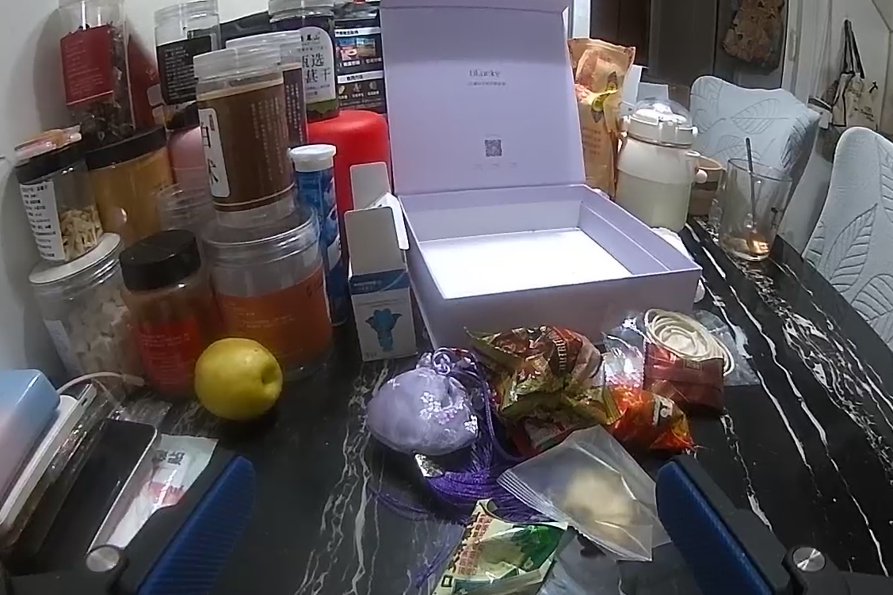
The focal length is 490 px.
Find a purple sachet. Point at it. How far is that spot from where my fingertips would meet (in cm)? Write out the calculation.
Where the fingertips would meet: pixel (449, 441), depth ≈ 13.1 cm
Purple sachet: pixel (422, 413), depth ≈ 26.6 cm
Ahead = object depth - fingertip depth = 26.6 - 13.1 = 13.5 cm
Right of the fingertips ≈ -1.5 cm
Down from the fingertips ≈ 2.0 cm
Distance = √(ahead² + right² + down²) = √(13.5² + (-1.5)² + 2.0²) = 13.7 cm
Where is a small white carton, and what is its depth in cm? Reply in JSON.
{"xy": [379, 286], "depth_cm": 32.7}
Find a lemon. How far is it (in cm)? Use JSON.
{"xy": [238, 379], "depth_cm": 27.5}
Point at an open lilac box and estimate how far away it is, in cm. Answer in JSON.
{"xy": [553, 262], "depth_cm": 48.7}
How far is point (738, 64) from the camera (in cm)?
203.9
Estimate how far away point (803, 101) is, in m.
1.53
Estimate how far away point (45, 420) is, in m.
0.23
